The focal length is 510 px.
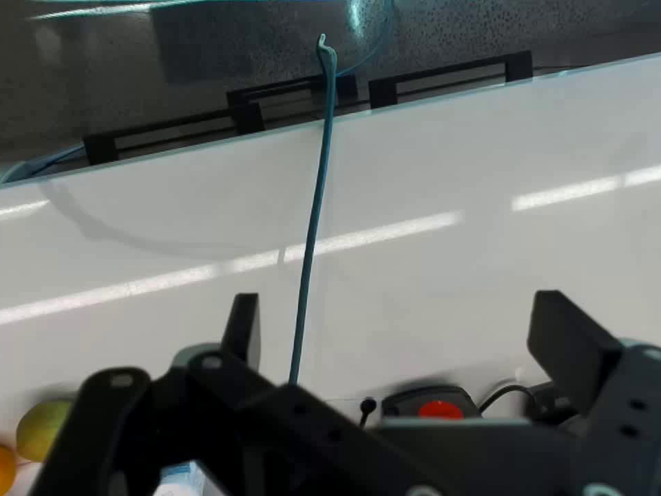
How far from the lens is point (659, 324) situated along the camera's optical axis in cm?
70.8

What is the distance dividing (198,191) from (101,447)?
0.466 metres

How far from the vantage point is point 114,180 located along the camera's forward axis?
0.511m

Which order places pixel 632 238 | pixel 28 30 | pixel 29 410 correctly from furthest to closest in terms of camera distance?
pixel 28 30 > pixel 632 238 > pixel 29 410

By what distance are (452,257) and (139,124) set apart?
0.987 metres

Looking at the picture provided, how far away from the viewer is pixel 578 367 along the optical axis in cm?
13.7

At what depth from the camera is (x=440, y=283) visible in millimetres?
623

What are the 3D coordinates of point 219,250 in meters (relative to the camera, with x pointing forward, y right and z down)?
(0.557, -0.124, 0.003)

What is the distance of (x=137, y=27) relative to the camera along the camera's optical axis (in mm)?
1209

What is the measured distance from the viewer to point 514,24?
1.399 metres

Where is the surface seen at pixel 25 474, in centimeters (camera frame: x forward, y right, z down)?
(59.9, -37.4, 27.8)

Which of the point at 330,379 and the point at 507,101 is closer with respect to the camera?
the point at 507,101

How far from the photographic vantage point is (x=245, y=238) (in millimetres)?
558

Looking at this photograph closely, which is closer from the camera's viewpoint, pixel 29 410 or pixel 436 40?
pixel 29 410

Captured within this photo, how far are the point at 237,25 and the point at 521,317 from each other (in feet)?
3.263

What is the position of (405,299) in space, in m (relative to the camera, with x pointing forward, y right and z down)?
(0.621, 0.090, 0.063)

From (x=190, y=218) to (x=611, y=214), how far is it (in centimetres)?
50.1

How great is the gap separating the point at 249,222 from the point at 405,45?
0.993 meters

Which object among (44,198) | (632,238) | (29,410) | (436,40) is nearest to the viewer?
(44,198)

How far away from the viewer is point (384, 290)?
611 mm

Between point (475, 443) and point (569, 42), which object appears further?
point (569, 42)

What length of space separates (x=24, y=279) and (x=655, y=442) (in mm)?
581

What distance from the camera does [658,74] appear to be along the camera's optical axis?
0.586 meters
